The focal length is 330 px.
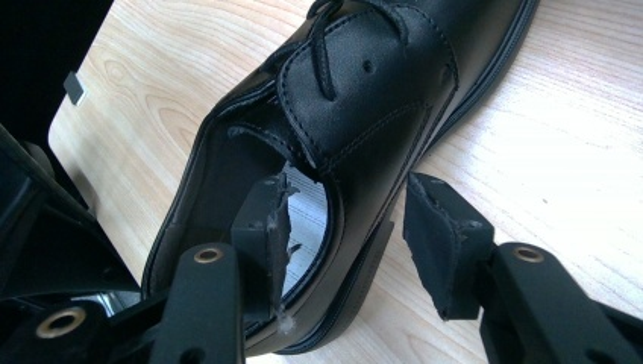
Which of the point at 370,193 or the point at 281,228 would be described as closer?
the point at 281,228

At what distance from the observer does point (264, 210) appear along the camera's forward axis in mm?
81

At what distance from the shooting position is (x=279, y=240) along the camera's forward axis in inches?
3.15

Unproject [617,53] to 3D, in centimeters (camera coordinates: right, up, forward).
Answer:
(13.7, 5.9, 15.1)

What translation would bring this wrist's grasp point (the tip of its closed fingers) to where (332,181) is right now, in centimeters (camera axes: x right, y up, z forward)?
(-0.5, 0.7, -0.4)

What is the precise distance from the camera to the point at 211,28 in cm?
28.8

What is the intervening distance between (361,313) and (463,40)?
14.7 centimetres

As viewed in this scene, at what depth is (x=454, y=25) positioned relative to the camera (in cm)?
13.4

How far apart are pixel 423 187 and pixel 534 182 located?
99 mm

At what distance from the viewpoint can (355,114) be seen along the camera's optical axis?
115 mm

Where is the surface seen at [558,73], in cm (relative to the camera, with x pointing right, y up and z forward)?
(11.7, 5.3, 16.0)

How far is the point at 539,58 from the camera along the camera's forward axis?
16.5cm

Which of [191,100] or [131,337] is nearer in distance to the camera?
[131,337]

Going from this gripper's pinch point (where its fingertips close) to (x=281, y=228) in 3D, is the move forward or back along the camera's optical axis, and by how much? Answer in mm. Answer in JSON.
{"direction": "back", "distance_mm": 31}

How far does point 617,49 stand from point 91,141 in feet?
1.41

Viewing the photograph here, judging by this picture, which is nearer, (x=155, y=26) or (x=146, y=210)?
(x=146, y=210)

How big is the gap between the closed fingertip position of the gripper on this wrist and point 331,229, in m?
0.01

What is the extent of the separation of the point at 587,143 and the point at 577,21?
0.06 m

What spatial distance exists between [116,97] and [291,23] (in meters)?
0.21

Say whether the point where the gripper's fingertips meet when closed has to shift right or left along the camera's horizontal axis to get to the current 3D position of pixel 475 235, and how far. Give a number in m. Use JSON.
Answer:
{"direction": "right", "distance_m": 0.025}

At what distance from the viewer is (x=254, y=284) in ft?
0.25

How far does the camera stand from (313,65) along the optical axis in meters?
0.11

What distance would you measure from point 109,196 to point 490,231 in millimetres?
344

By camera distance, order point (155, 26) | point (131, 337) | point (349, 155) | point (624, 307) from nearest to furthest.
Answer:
point (131, 337) < point (349, 155) < point (624, 307) < point (155, 26)

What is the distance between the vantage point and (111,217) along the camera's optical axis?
0.31 meters

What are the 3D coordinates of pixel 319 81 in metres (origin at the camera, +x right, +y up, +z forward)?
(-0.001, 0.035, 0.114)

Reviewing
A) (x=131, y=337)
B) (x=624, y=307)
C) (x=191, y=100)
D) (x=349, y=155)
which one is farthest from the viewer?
(x=191, y=100)
